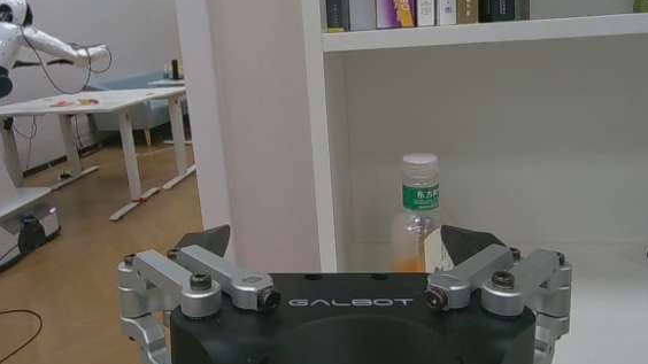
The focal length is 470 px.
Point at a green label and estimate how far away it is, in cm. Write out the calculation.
Location: (419, 199)
Endpoints: (402, 198), (438, 197)
Size in pixels = √((438 - 402)² + (198 - 197)²) = 36 px
Real size ≈ 3.9 cm
Distance from the camera = focal length · real size / size in pixels = 470 · 3.9 / 36 = 50.9 cm
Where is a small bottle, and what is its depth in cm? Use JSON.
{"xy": [415, 224], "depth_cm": 51.0}
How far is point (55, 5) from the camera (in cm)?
407.1
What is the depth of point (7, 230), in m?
2.303
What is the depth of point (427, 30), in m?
0.447
